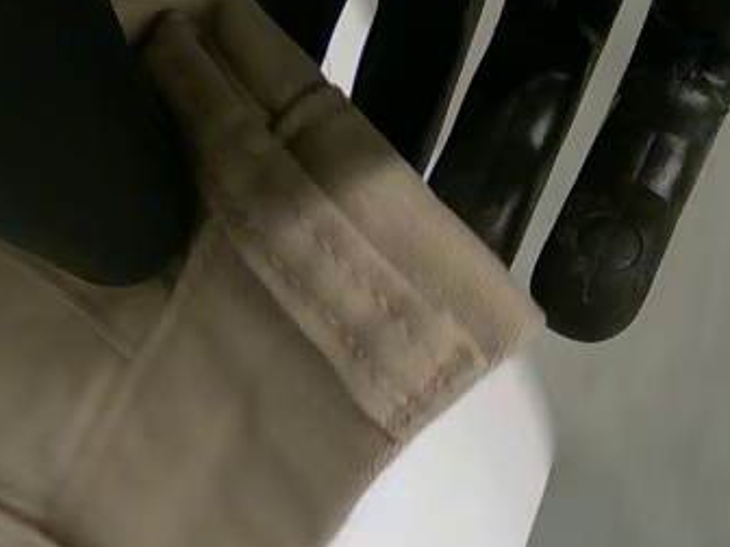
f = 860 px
Input: Which is the closer of the two, the spot at (x=707, y=300) or the spot at (x=340, y=176)?
Output: The spot at (x=340, y=176).
Input: Report the depth value at the waistband at (x=335, y=294). Roughly is fine.
Output: 11 centimeters.
Input: Between the spot at (x=502, y=224) and the spot at (x=457, y=285), how far is it? Roughly is fine.
Output: 2 centimeters.
Input: How much distance lies between the waistband at (x=335, y=294) and the spot at (x=652, y=224), point to point? Roughly is fine.
Output: 4 centimeters.
Input: Distance of the spot at (x=211, y=126) relative to the spot at (x=539, y=365)? Roughly is fine.
Output: 60 centimeters.
Input: Which one is less deep in the scene, the spot at (x=457, y=285) or the spot at (x=539, y=365)?
Output: The spot at (x=457, y=285).
